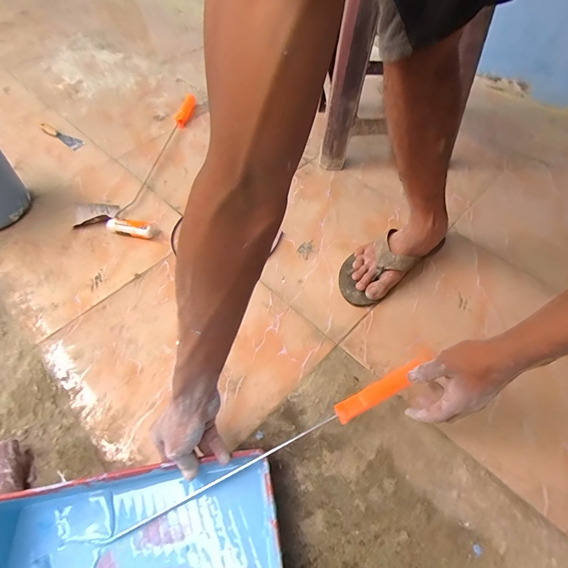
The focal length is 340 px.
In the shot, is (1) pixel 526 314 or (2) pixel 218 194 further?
(1) pixel 526 314

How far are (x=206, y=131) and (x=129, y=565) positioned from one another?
997 mm

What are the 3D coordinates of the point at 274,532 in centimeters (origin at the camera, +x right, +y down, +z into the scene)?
(-1.2, 31.3, 42.8)

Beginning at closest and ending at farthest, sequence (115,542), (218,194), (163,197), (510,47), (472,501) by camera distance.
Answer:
(218,194) < (115,542) < (472,501) < (163,197) < (510,47)

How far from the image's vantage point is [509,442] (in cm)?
53.6

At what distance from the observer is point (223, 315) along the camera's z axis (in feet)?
1.14

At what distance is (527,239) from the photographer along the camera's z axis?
2.498 ft

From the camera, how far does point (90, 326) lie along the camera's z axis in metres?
0.65

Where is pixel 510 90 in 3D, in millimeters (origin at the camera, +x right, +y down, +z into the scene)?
(736, -630, 1105)

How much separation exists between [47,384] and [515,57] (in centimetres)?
152.2

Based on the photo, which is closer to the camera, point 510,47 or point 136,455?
point 136,455

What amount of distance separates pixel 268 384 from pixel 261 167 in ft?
1.41

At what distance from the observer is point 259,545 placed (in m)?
0.43

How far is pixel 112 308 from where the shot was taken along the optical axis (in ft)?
2.23

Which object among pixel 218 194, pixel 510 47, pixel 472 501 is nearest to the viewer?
pixel 218 194

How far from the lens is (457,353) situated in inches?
16.13

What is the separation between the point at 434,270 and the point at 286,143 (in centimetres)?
58.6

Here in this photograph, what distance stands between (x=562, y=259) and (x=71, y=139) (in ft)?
4.37

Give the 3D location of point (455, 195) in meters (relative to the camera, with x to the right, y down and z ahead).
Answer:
(0.423, -0.217, 0.837)

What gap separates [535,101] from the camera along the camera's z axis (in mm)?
1078

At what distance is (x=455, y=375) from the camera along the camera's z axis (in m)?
0.41

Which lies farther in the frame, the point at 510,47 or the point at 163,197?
the point at 510,47

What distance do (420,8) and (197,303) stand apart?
38.0 centimetres
